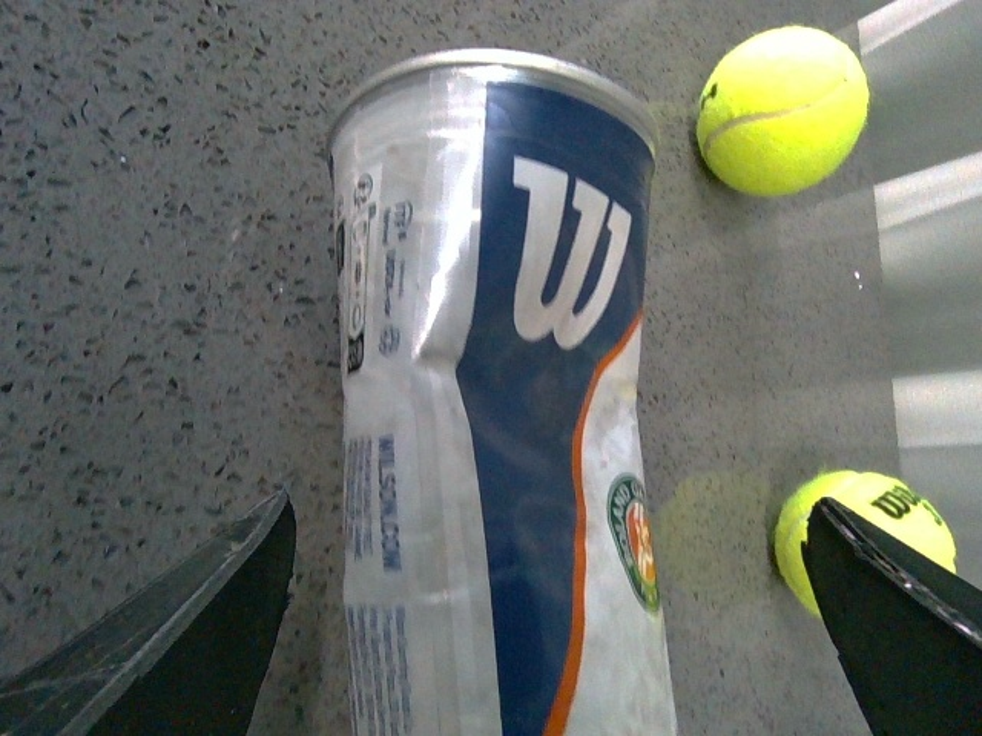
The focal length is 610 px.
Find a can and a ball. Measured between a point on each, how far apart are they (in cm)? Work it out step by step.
Can: at (493, 172), depth ≈ 9.7 cm
Ball: at (786, 98), depth ≈ 21.7 cm
Gap across the image ≈ 12.5 cm
Depth gap = 21.7 − 9.7 = 12.0 cm
Total distance = √(gap across the image² + depth gap²) = √(12.5² + 12.0²) = 17.3 cm
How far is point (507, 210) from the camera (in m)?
0.097
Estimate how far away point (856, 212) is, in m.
0.410
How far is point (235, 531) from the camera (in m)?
0.089
